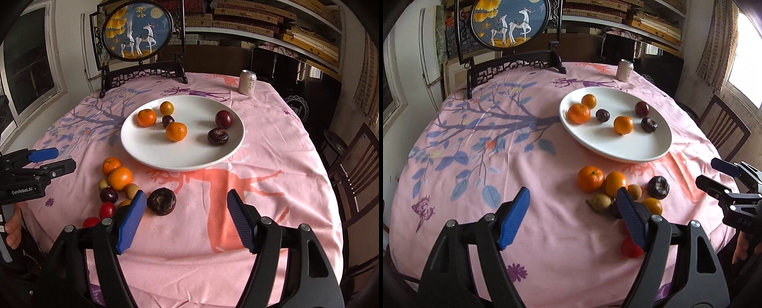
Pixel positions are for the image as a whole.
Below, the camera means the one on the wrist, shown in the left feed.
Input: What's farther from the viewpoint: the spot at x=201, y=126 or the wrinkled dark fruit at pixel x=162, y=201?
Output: The spot at x=201, y=126
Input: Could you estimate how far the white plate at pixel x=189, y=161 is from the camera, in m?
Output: Approx. 0.25 m
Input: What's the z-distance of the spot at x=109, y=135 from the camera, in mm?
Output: Approx. 318 mm
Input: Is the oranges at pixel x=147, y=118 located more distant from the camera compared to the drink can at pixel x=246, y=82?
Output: No
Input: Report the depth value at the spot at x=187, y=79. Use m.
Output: Approx. 0.60 m
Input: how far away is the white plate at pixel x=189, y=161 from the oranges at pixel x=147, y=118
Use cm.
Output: Approx. 14 cm
